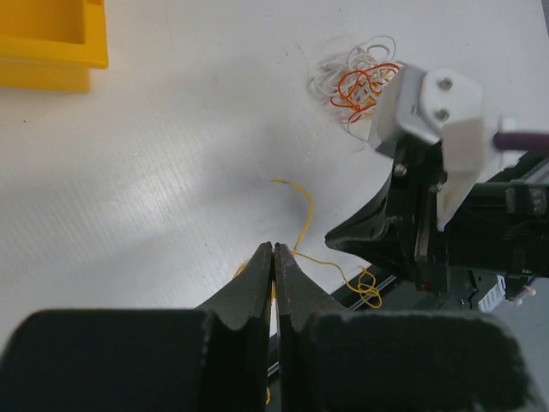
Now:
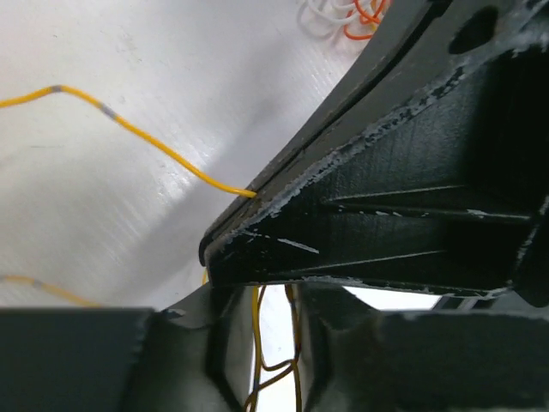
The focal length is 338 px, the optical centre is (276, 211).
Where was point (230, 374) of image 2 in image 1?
on the gripper
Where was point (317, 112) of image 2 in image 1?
moved
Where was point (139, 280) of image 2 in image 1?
[191, 202]
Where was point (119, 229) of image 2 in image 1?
[188, 172]
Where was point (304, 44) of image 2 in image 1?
[307, 101]
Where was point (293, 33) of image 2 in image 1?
[302, 94]
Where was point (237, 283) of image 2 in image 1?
on the gripper
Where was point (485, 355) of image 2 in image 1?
on the gripper
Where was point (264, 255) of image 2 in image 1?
moved
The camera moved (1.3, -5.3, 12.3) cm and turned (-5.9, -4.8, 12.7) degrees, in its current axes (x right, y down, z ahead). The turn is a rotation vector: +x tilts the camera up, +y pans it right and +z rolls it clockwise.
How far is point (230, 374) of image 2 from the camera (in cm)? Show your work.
In image 1: it moves with the camera, so can't triangulate
Depth: about 6.1 cm
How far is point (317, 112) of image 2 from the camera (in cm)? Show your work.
In image 1: it moved, so can't triangulate
Depth: about 8.8 cm
